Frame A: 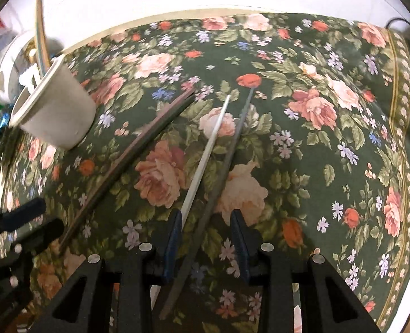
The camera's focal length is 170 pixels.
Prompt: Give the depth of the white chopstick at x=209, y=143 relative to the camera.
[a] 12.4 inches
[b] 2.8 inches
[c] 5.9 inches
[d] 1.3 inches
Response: [c]

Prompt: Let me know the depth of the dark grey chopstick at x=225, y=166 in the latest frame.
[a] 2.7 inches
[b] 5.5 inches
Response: [b]

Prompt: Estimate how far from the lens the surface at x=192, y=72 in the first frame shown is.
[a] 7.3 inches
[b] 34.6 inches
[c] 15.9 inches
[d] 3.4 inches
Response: [a]

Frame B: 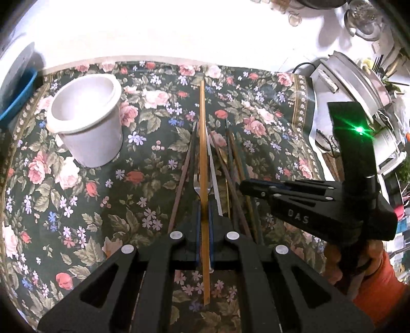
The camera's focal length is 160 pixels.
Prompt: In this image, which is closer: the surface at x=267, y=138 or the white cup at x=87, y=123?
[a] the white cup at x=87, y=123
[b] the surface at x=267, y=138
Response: [a]

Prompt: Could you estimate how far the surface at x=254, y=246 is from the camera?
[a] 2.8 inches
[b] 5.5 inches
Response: [a]

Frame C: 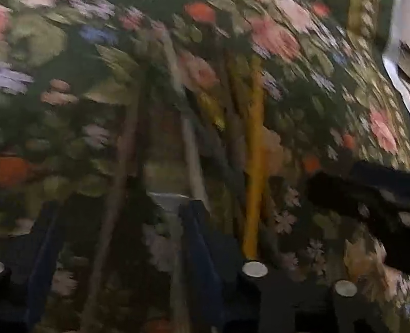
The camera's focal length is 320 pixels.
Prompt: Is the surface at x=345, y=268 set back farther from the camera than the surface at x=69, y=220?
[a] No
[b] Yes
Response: [b]

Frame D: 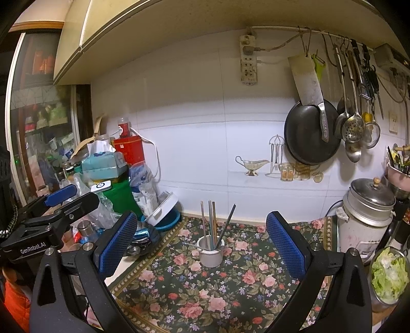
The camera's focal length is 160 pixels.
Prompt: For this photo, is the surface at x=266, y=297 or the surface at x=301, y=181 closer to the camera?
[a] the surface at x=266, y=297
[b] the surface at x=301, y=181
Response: [a]

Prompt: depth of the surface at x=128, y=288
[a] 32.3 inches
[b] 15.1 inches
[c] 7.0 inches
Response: [b]

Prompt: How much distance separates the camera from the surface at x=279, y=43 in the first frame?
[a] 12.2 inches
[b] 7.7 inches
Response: [b]

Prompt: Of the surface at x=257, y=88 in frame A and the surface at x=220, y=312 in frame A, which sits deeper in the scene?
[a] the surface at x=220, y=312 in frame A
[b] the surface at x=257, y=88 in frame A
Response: [b]

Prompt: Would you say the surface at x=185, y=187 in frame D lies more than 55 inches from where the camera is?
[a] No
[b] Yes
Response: [a]

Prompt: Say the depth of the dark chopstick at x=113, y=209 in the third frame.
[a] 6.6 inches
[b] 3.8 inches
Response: [a]

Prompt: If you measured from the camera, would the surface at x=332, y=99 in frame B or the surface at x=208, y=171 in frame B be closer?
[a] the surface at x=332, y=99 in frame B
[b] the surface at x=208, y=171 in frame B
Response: [b]

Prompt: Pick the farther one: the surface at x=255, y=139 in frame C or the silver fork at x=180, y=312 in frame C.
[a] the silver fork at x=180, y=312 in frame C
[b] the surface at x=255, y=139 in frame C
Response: [b]

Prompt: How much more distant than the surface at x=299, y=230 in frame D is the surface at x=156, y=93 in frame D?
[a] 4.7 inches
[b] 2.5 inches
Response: [a]

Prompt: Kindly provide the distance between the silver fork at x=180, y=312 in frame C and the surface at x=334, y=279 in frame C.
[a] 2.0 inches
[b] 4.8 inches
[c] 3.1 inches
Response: [b]

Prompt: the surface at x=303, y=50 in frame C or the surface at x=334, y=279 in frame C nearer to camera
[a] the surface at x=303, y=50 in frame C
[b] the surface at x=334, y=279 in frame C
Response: [b]

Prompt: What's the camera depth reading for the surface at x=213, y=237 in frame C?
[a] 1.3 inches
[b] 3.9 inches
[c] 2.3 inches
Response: [b]

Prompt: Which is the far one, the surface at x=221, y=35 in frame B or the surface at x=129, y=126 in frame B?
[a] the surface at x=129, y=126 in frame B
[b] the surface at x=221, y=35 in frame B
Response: [b]

